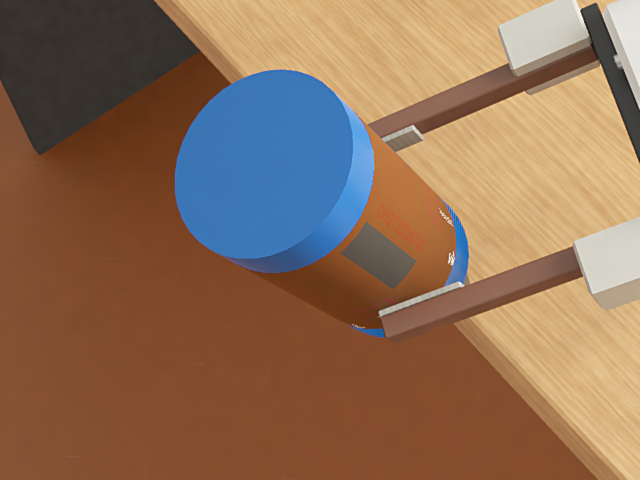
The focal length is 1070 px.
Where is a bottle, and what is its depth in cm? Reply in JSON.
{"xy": [314, 200], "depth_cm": 29.2}
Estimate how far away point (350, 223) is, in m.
0.299
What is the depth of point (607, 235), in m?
0.321
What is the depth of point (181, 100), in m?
1.718
